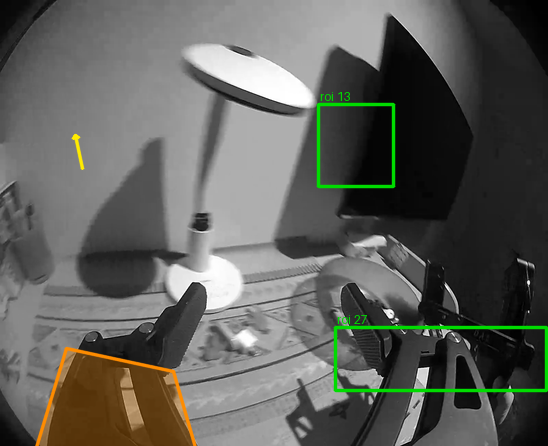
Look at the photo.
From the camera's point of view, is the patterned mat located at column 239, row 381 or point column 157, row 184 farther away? point column 157, row 184
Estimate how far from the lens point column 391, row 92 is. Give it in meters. 0.342 m
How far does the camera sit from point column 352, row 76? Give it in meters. 0.394 m
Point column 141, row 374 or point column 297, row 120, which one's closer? point column 141, row 374
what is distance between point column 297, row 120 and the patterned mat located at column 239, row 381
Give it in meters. 0.503 m
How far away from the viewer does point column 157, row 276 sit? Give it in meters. 0.390 m
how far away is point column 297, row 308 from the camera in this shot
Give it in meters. 0.416 m
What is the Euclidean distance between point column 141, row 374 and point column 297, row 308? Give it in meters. 0.400 m
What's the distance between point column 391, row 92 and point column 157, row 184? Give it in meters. 0.538 m
